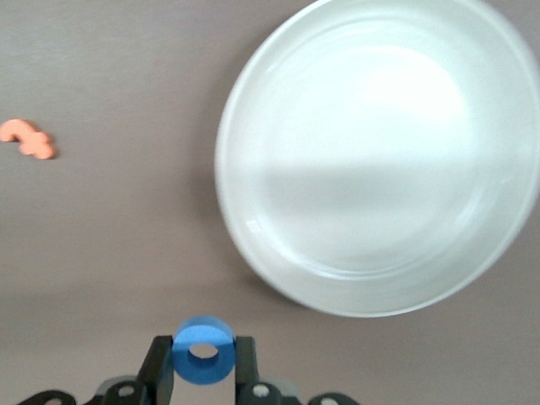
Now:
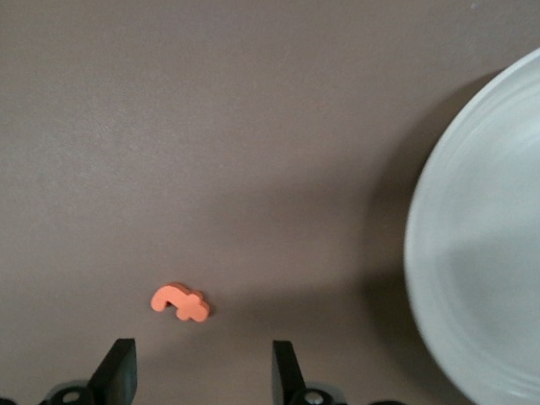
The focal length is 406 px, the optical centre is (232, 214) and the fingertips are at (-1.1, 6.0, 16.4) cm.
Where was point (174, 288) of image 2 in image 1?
[22, 124]
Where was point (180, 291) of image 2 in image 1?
[27, 128]
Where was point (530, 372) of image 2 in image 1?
[309, 258]
